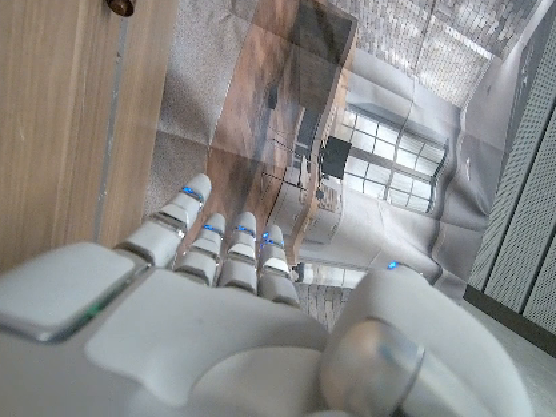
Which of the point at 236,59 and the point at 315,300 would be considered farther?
the point at 315,300

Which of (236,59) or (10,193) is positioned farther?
(236,59)

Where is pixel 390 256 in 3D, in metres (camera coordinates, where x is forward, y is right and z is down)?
(0.677, 0.264, 0.105)

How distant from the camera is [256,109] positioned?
1.844ft

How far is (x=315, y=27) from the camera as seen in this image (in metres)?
0.560

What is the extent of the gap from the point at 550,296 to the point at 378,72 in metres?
1.242

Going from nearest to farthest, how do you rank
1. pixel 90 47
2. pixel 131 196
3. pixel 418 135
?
pixel 90 47
pixel 131 196
pixel 418 135

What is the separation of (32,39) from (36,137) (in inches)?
1.73

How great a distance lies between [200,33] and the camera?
518mm

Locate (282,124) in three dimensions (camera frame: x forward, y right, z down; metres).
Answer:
(0.582, 0.009, -0.151)

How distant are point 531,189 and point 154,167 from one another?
1574 mm

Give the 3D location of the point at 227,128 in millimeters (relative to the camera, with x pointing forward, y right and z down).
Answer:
(542, -90, -133)

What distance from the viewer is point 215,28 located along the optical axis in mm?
524

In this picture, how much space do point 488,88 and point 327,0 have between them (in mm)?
443

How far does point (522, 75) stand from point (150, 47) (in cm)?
83.5

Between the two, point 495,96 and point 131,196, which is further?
point 495,96

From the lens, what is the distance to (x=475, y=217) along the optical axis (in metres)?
0.745

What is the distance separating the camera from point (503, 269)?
1357 mm

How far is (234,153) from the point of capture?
0.549 meters

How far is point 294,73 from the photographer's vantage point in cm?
57.3

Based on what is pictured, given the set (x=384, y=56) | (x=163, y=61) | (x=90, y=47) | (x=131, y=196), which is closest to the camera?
(x=90, y=47)

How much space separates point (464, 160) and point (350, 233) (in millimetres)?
343

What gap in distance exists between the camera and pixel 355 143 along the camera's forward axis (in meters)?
0.631
